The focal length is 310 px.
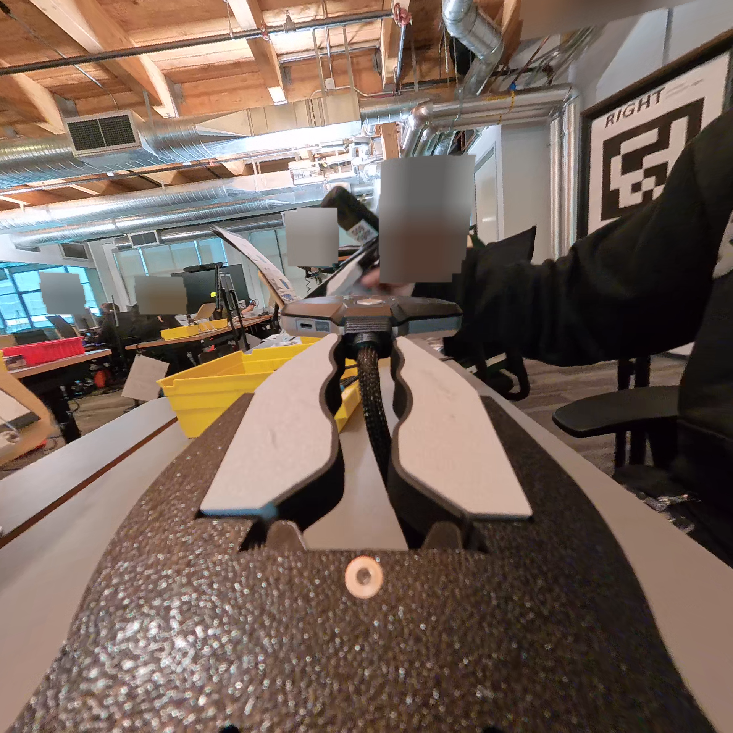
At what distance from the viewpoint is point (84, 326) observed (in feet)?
13.588

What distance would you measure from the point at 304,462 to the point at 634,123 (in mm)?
852

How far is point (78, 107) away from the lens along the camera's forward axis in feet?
11.567

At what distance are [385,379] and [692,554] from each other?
48.3 cm

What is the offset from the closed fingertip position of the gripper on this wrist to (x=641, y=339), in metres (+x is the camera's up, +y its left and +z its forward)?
(0.023, -0.336, 0.233)

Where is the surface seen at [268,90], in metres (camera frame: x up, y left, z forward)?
(3.173, 1.131, 3.537)

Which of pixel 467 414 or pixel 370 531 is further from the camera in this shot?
pixel 370 531

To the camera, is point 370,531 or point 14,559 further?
point 14,559

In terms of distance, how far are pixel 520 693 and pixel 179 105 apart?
508.6 cm

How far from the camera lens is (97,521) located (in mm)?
321

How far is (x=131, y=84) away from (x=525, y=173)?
13.611 feet

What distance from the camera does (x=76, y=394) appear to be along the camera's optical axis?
446.8 cm

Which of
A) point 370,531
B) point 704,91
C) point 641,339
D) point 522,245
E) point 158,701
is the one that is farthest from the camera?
point 522,245

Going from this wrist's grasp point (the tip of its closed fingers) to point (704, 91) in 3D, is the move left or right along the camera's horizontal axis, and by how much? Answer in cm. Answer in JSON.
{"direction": "right", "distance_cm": 52.8}

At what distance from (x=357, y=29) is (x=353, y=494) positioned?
4492mm

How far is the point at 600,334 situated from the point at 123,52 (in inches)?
142.88

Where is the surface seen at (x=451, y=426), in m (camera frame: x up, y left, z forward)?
(-0.016, -0.023, 0.082)

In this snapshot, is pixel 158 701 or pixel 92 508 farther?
pixel 92 508

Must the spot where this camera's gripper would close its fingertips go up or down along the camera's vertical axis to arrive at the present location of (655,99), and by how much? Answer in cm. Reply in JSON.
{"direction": "up", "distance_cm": 45.3}

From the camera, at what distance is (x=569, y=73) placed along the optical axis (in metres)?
3.158

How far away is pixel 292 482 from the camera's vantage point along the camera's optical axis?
6.8 cm

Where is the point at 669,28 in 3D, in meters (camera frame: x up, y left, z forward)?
(2.496, -2.231, 2.268)

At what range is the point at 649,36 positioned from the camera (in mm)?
2410

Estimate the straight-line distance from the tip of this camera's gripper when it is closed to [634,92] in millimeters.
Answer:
799

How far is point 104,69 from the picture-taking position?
3.104m

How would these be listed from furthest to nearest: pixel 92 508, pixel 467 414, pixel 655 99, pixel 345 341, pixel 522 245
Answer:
pixel 522 245, pixel 655 99, pixel 92 508, pixel 345 341, pixel 467 414

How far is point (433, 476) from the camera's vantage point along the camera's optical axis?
0.069m
